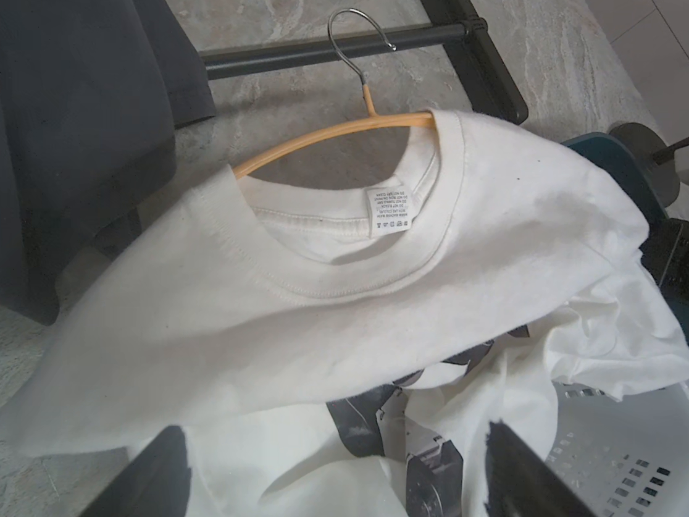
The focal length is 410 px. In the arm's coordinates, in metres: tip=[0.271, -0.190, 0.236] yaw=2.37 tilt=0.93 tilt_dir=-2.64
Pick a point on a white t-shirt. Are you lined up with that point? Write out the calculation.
White t-shirt: at (374, 301)
Where the gripper would land if it went straight down: (256, 414)
Gap right in the picture ≈ 0.059 m
Gap up in the picture ≈ 0.049 m
Picture right, in the arm's axes = (cos(yaw), sin(yaw)) = (cos(2.37), sin(2.37)) = (-0.717, 0.697)
Picture up, in the arm's axes = (-sin(yaw), cos(yaw)) = (-0.697, -0.717)
Move = gap right · picture right + gap up · picture up = 0.059 · (-0.717, 0.697) + 0.049 · (-0.697, -0.717) = (-0.076, 0.006) m
New position = tip + move = (0.271, -0.190) + (-0.076, 0.006) = (0.195, -0.184) m
Distance to move = √((-0.076)² + 0.006²) = 0.076 m
Lined up (within 0.02 m)? 0.076 ≥ 0.02, so no
